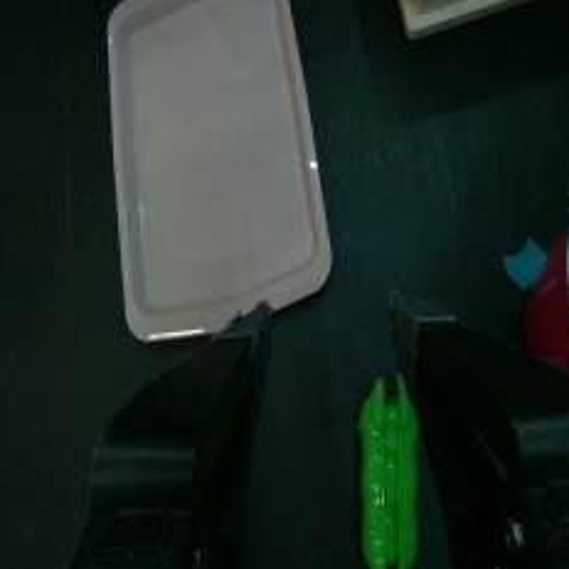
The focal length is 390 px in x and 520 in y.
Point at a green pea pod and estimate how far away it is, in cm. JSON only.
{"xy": [385, 469], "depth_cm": 22.7}
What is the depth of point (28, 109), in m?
0.345
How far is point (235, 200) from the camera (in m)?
0.301
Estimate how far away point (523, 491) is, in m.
0.072
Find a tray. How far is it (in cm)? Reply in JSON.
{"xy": [217, 141], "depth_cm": 31.4}
